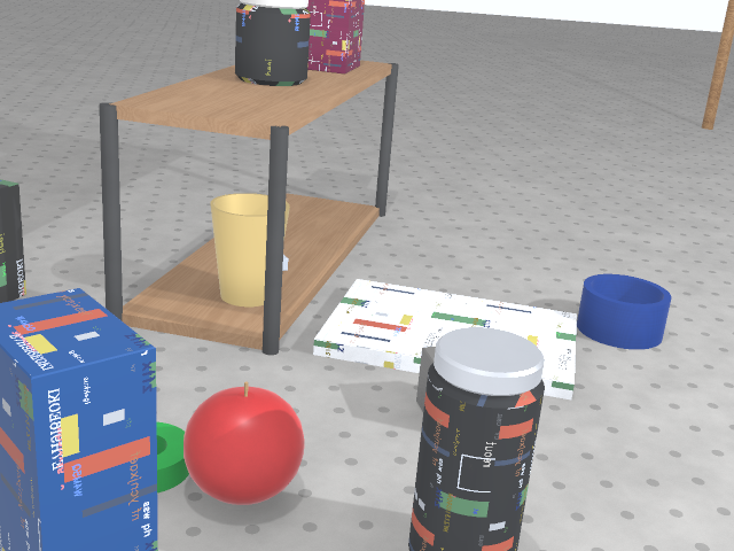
In the real scene, pixel [463, 525] and the book at pixel [426, 316] are separated by 38.6 cm, point to point.
The book at pixel [426, 316] appears at a camera distance of 89.6 cm.
Seen from the camera, pixel [20, 501] lies at a depth of 47.1 cm.
The cup at pixel [241, 246] is at a depth of 86.3 cm.
